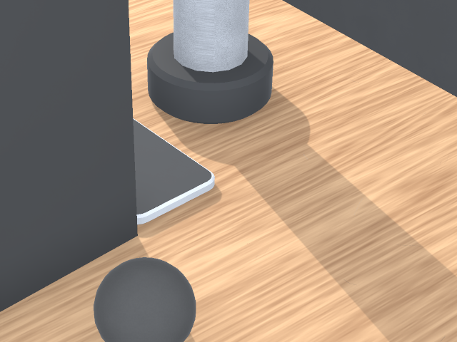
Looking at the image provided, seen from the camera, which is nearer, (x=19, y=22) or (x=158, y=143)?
(x=19, y=22)

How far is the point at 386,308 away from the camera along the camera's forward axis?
0.58 metres

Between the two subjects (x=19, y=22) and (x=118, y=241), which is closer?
(x=19, y=22)

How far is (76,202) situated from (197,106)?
0.17 m

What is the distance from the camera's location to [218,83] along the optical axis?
0.72 m

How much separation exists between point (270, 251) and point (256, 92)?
0.509 feet

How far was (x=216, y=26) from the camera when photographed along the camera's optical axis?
0.71 metres

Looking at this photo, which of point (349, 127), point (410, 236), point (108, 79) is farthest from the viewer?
point (349, 127)

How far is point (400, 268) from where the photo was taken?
2.007 ft

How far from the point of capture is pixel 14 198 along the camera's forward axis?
542 millimetres

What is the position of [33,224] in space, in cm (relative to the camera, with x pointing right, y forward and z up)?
(-10.9, 56.1, -3.0)

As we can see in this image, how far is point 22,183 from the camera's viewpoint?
1.775 ft

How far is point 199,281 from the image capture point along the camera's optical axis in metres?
0.60

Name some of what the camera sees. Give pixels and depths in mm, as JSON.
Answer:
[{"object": "ball", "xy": [144, 303], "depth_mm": 513}]

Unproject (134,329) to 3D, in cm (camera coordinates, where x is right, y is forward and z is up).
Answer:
(-4.8, 51.3, -8.1)

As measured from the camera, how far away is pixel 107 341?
52.7 centimetres

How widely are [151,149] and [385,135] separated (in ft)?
0.56

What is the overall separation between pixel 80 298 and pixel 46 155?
0.09 meters
